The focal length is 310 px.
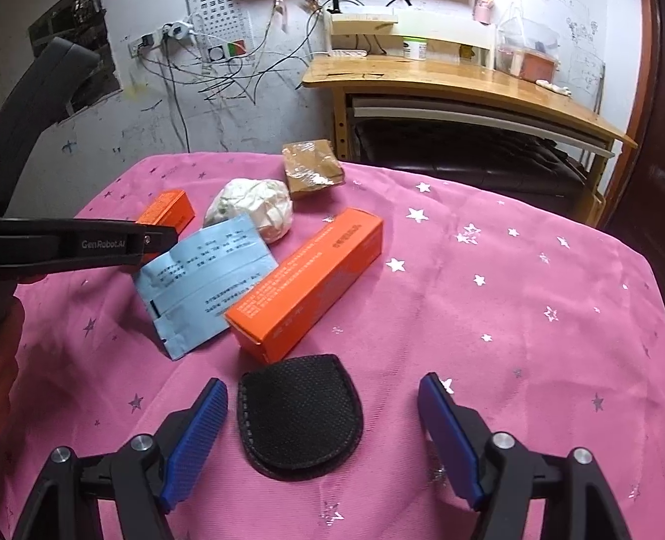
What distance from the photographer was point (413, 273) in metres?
0.16

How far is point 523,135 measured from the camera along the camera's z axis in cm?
105.0

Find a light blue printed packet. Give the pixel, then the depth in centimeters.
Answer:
(205, 282), 13.8 centimeters

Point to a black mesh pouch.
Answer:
[302, 424]

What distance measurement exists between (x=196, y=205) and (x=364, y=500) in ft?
0.76

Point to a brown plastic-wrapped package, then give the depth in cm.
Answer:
(312, 168), 20.9 cm

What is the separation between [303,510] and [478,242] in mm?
173

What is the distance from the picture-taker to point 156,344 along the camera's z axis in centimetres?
13.8

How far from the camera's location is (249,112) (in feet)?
4.13

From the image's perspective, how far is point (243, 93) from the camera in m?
1.19

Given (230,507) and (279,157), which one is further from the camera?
(279,157)

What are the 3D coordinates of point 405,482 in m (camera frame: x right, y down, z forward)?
(0.028, 0.077, 0.090)

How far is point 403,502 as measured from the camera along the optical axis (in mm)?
85

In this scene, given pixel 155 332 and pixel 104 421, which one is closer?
pixel 104 421

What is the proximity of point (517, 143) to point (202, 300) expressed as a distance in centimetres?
126.8

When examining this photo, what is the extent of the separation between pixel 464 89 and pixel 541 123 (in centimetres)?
28.4

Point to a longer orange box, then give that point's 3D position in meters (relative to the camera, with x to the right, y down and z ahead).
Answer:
(307,287), at (-0.010, 0.007, 0.126)

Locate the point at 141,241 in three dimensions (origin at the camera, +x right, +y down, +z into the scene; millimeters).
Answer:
(-88, -15, 122)

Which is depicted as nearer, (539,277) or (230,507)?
(230,507)

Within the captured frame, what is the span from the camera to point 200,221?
0.688 feet

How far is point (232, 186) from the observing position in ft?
0.56

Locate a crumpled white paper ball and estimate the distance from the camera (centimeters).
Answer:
(255, 205), 16.7 centimeters
